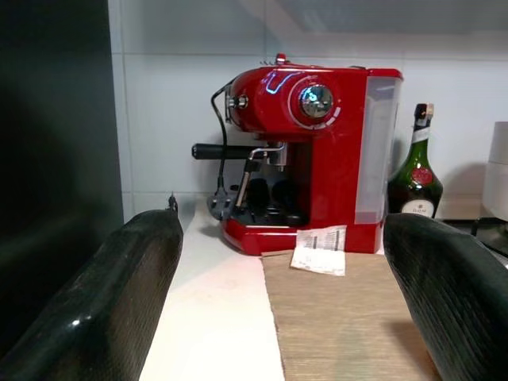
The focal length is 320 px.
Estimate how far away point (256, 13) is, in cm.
62.7
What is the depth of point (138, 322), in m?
0.069
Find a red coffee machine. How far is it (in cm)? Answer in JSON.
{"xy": [309, 152], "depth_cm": 47.8}
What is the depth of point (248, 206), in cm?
59.7
